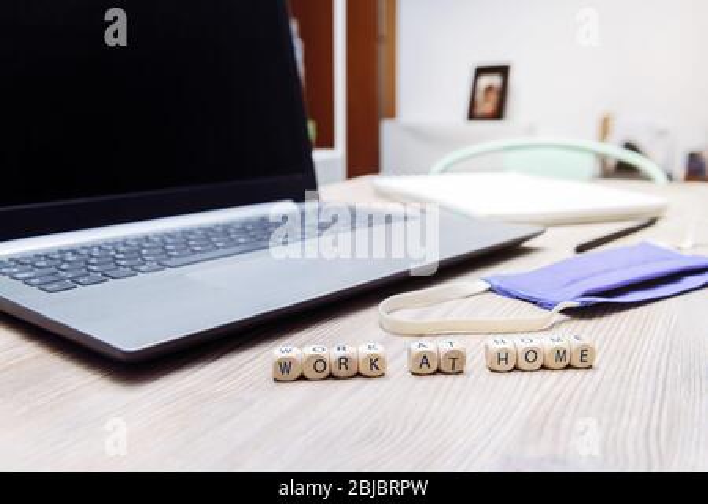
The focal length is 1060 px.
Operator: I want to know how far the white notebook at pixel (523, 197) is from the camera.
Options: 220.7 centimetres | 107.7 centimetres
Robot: 107.7 centimetres
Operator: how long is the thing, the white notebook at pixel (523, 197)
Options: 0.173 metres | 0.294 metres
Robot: 0.294 metres
